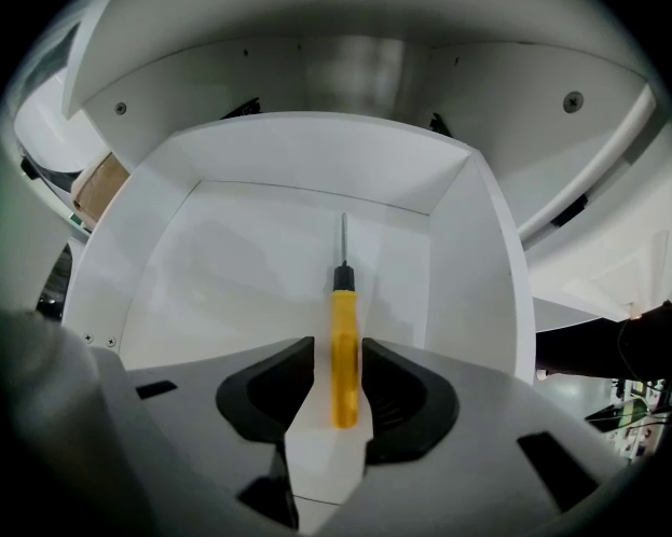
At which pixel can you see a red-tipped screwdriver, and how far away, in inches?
not in this picture
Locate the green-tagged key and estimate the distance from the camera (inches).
no green-tagged key in view
Does the photo show a screwdriver? Write 1 for yes and 0 for no.
1
